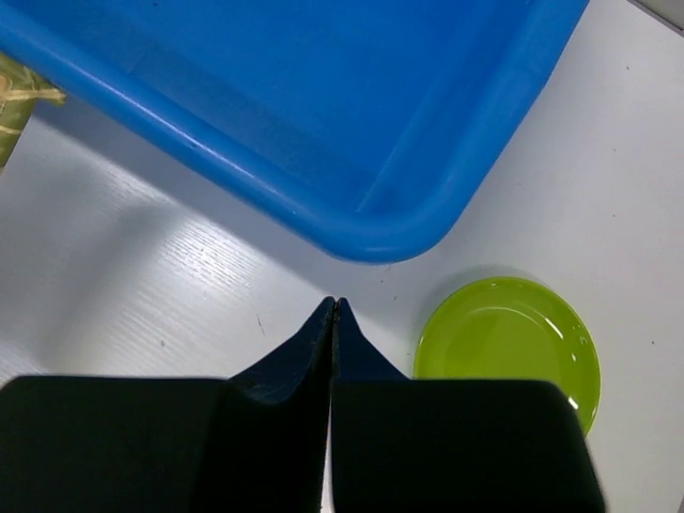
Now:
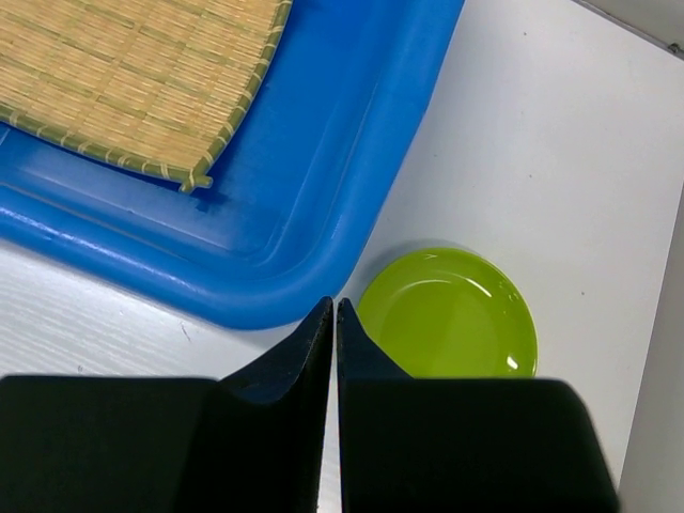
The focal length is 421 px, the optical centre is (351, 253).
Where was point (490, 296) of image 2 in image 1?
[561, 337]
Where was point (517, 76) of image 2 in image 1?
[615, 112]
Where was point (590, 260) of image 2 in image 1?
[667, 311]
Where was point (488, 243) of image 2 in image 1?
[563, 279]
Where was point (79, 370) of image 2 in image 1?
[161, 346]
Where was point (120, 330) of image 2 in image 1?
[201, 314]
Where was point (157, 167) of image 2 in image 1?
hidden
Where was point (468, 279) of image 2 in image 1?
[541, 315]
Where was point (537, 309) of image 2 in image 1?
[604, 353]
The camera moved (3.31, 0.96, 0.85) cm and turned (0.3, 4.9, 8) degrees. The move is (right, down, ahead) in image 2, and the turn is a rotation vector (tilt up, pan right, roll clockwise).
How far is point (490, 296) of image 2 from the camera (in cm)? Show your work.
Same point in image 1: (561, 337)
Lens distortion: small
With the camera's turn undone = (561, 337) rotated by (-0.3, -4.9, -8) degrees = (527, 310)
Shift in x = 527 − 490 = 37 px
Pixels from centre = 527 − 351 = 176 px
Depth = (focal length × move right − pixels from centre × move ahead) / shift = (421 × 3.31 − 176 × 0.85) / 37 = (1393.51 − 149.6) / 37 = 1243.91 / 37 = 33.6 cm
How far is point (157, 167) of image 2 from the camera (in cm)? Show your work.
Same point in image 1: hidden, so can't triangulate
Estimated depth ≈ 30.1 cm
